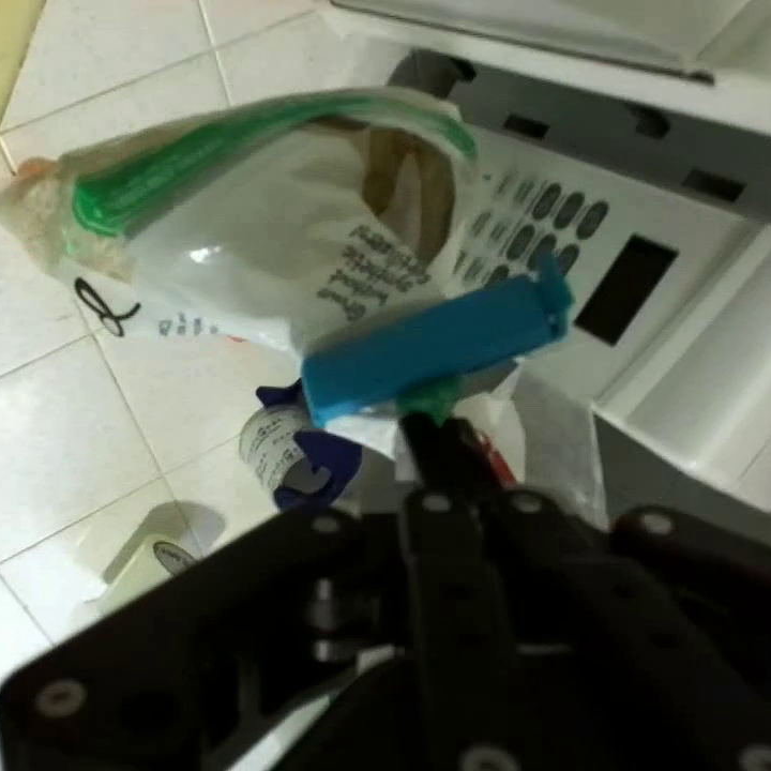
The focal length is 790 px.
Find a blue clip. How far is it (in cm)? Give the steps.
Pixel: (436, 344)
Endpoints: (422, 311), (450, 374)
Span in pixels = sqrt((450 - 422)**2 + (374 - 311)**2) = 69 px
Actual span ~ 1.4 cm
Distance = focal length * actual span / span in pixels = 790 * 1.4 / 69 = 16.0 cm
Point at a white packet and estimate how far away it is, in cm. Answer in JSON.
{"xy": [285, 224], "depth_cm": 15.4}
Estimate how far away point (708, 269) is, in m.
0.256
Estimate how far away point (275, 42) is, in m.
0.382
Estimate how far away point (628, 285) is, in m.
0.276
